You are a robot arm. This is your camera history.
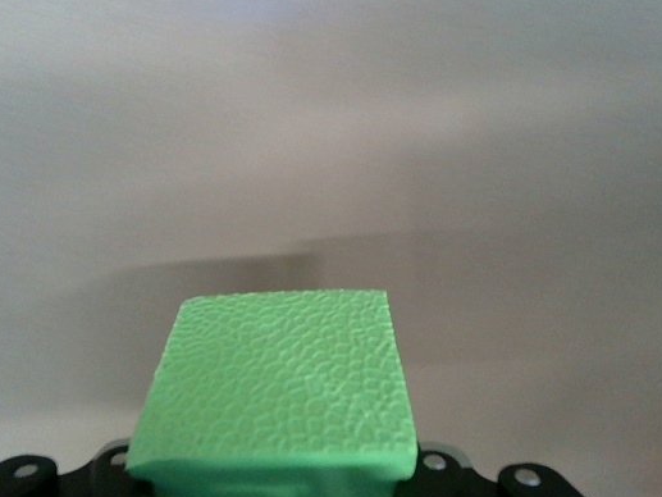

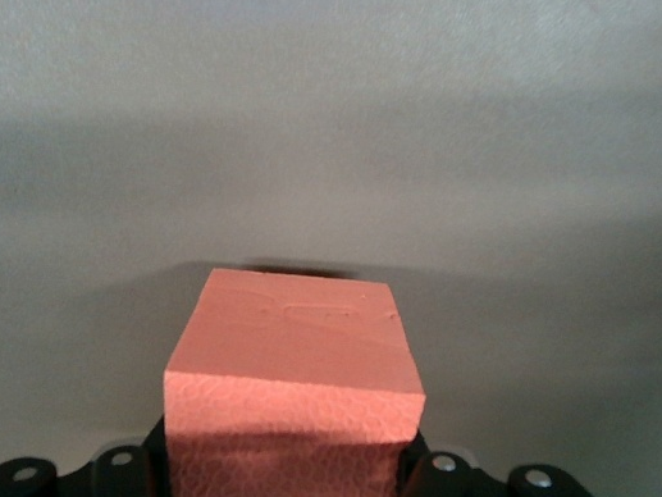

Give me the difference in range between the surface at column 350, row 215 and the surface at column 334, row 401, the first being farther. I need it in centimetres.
Compared with the surface at column 334, row 401, the surface at column 350, row 215 is farther from the lens by 6.7 centimetres.
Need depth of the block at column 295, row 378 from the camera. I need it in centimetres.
The distance from the camera to the block at column 295, row 378 is 11.3 centimetres.
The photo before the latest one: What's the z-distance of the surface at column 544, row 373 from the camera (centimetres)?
From where the picture was taken, the surface at column 544, row 373 is about 23.5 centimetres away.
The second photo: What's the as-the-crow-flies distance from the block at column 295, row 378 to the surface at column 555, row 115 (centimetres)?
A string stretched from the block at column 295, row 378 to the surface at column 555, row 115 would measure 13.3 centimetres.
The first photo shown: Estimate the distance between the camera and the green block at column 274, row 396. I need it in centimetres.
Measured from the camera, the green block at column 274, row 396 is 11.1 centimetres away.
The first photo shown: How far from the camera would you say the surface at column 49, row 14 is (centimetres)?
The surface at column 49, row 14 appears at a camera distance of 15.1 centimetres.
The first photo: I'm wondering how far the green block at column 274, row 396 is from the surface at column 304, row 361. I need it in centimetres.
Measured in 3D, the distance from the surface at column 304, row 361 to the green block at column 274, row 396 is 1.2 centimetres.
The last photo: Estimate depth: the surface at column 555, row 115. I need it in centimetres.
The estimated depth of the surface at column 555, row 115 from the camera is 17.6 centimetres.
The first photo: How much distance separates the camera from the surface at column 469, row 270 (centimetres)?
The camera is separated from the surface at column 469, row 270 by 20.6 centimetres.
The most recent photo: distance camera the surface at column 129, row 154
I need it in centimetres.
From the lens, the surface at column 129, row 154 is about 16.6 centimetres away.
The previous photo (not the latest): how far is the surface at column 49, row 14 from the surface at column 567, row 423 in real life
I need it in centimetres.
The distance from the surface at column 567, row 423 to the surface at column 49, row 14 is 28.2 centimetres.
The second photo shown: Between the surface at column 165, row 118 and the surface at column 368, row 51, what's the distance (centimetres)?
The surface at column 165, row 118 and the surface at column 368, row 51 are 7.1 centimetres apart.
